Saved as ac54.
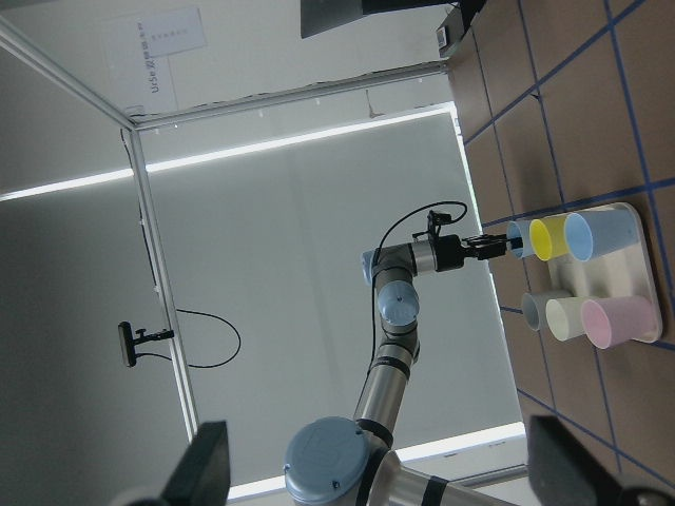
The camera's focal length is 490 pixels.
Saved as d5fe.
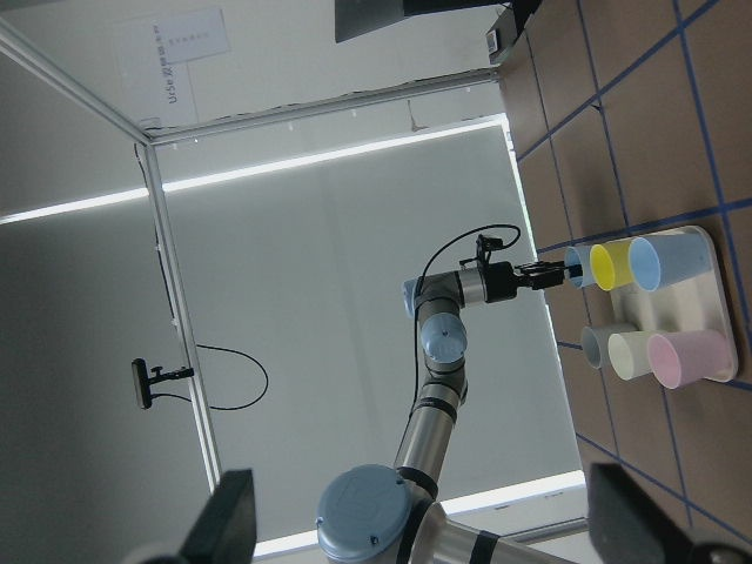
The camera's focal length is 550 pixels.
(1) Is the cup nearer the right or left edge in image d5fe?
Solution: right
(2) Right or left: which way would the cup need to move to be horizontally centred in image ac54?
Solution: left
